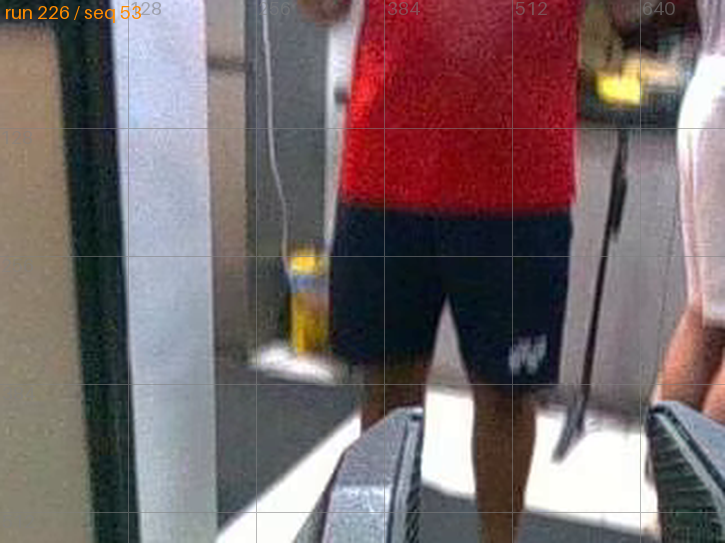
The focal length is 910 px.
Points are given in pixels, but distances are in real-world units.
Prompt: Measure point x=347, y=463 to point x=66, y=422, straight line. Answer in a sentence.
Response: In the real scene, point x=347, y=463 and point x=66, y=422 are separated by 113.5 cm, point to point.

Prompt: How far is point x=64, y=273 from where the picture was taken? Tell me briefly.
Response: The depth of point x=64, y=273 is 112.6 cm.

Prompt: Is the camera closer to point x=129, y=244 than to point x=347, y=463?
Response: no

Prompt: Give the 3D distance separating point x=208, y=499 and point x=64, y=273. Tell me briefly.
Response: The straight-line distance between point x=208, y=499 and point x=64, y=273 is 47.3 cm.

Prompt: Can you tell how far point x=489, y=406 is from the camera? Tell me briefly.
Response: The range from the camera to point x=489, y=406 is 135.9 cm.

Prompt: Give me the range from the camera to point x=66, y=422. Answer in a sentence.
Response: Relative to the camera, point x=66, y=422 sits at a depth of 115.5 cm.

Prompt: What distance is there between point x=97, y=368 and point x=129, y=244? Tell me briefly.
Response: Point x=97, y=368 and point x=129, y=244 are 16.2 cm apart.

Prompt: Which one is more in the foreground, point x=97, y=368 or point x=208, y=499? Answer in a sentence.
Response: Weighing point x=97, y=368 against point x=208, y=499 for camera distance, the nearer is point x=97, y=368.

